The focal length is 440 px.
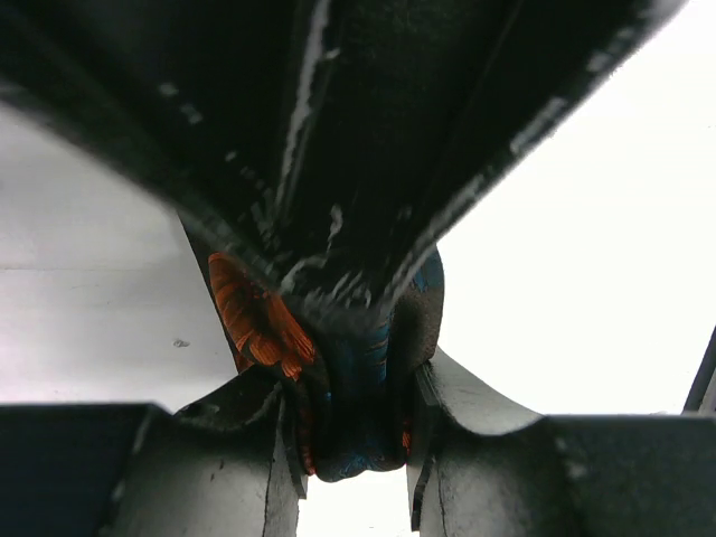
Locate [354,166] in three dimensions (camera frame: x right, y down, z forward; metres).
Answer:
(-0.001, -0.015, 0.062)

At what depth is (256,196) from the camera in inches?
2.51

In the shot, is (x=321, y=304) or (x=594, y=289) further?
(x=594, y=289)

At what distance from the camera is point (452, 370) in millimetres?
100

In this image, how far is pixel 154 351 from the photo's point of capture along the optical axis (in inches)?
5.91

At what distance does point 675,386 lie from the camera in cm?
21.5

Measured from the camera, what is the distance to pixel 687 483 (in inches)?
1.27

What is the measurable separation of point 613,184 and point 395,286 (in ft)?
0.427

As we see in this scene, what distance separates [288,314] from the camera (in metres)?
0.103

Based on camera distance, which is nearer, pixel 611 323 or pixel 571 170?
pixel 571 170

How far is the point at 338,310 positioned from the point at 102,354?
0.108m

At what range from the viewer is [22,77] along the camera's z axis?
4.1 centimetres

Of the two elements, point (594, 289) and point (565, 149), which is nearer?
point (565, 149)

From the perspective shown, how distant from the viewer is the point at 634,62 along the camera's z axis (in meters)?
0.153

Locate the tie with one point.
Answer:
[356, 403]

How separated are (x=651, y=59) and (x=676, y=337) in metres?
0.125

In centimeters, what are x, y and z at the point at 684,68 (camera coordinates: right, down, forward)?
(11.5, -7.3, 15.7)
